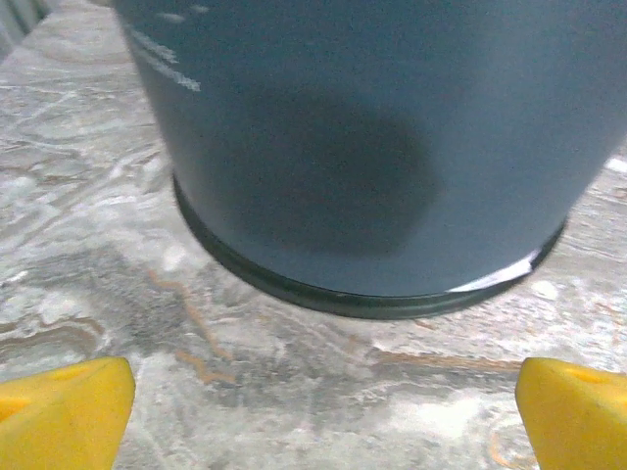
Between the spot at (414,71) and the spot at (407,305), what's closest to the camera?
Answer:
Closer: the spot at (414,71)
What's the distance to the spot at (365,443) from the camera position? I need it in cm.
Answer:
Roughly 13.9 centimeters.
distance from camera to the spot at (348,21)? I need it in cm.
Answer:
The spot at (348,21) sits about 7.8 centimeters away.
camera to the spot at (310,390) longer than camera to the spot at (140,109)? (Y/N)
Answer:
N.
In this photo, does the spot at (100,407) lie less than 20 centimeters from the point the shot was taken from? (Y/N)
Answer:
Y.
